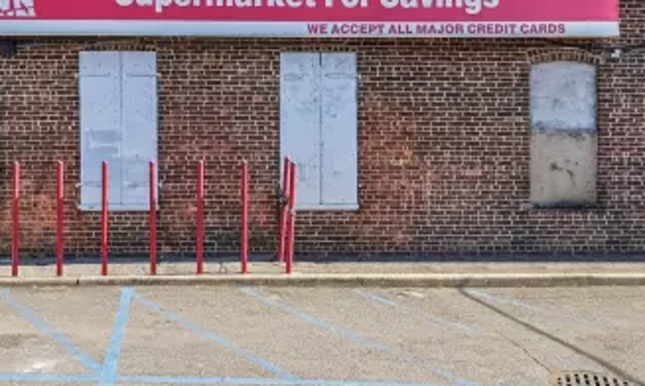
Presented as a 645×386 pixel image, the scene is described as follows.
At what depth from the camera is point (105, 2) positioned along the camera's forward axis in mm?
11535

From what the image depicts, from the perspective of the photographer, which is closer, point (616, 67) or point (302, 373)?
point (302, 373)

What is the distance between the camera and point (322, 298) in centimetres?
1000

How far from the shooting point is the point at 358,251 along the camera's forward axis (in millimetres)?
12687

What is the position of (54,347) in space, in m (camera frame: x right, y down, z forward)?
(-2.25, 1.31, 7.28)

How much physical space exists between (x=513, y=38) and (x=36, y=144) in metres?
6.77

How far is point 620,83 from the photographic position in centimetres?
1342

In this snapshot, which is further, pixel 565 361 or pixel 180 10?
pixel 180 10

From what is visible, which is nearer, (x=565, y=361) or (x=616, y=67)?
(x=565, y=361)

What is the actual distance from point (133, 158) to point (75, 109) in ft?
3.38

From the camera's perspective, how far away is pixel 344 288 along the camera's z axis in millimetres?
10642

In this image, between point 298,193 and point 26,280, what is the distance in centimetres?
407

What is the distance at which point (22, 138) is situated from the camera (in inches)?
455

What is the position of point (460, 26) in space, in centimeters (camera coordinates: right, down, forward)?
(184, -229, 1258)

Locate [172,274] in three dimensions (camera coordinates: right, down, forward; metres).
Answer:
(-1.81, 0.99, 10.62)

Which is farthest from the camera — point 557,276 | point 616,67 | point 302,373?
point 616,67

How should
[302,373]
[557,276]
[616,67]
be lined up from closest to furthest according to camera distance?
[302,373], [557,276], [616,67]

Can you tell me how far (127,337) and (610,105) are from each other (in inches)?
331

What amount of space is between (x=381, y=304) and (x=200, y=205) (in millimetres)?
2441

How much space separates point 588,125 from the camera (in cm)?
1344

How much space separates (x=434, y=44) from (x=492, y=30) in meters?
0.77

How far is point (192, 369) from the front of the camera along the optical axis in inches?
270

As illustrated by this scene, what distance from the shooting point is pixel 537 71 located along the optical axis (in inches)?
521
